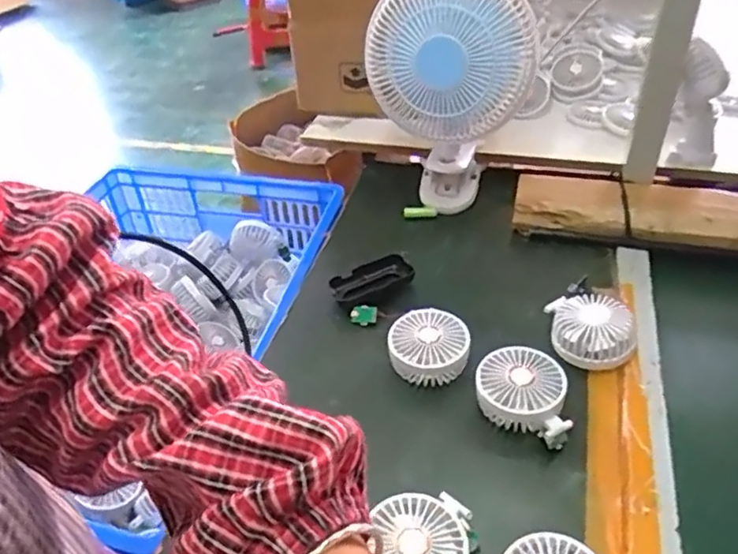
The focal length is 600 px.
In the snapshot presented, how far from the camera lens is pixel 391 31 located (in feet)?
2.570

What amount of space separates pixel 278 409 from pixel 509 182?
0.777 meters

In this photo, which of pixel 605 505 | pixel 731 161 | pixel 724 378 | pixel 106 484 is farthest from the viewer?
pixel 731 161

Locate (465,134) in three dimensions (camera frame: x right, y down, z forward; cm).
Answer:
(14.1, -20.7, 87.8)

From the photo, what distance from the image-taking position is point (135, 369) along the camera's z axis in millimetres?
290

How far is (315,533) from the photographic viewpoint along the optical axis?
0.796 ft

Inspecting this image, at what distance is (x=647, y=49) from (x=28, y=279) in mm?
1164

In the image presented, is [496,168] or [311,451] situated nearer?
[311,451]

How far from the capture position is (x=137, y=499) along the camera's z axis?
766 millimetres

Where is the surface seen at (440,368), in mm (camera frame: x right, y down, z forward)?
(78, 100, 654)

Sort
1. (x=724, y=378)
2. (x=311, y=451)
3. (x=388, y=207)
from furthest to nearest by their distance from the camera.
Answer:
(x=388, y=207) > (x=724, y=378) > (x=311, y=451)

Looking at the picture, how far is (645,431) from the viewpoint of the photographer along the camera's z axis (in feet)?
1.918

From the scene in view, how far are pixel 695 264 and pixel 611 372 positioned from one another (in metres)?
0.217

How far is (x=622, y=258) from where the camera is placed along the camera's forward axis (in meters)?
0.780

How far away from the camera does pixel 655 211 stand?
77.8 centimetres

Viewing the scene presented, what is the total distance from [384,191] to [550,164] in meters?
0.368

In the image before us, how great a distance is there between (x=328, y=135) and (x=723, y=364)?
2.277 ft

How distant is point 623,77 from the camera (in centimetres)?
103.3

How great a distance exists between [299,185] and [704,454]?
2.400ft

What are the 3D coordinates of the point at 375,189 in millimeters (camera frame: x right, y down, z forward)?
(13, -172, 1192)

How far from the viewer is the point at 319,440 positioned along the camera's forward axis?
0.247 m

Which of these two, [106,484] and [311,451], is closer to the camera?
[311,451]

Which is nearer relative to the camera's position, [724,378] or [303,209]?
[724,378]
